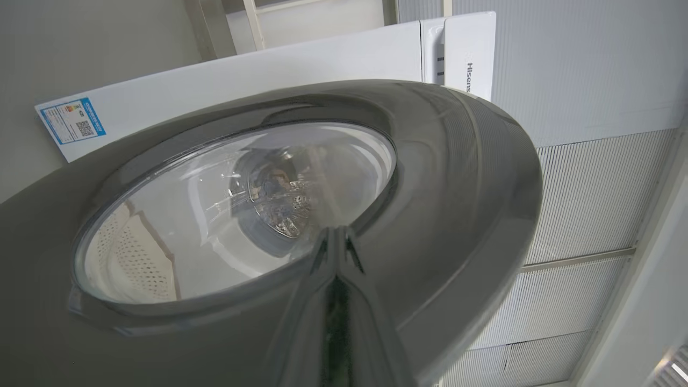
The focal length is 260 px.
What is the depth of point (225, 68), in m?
0.393
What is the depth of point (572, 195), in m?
1.330
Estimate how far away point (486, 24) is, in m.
0.366
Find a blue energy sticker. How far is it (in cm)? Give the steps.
Pixel: (72, 121)
Endpoints: (67, 102), (77, 140)
Apparent size = √((77 − 67)² + (140 − 102)²) = 39 px
True size ≈ 6.6 cm
Distance from the camera = focal length × true size ÷ apparent size = 260 × 6.6 ÷ 39 = 44.0 cm
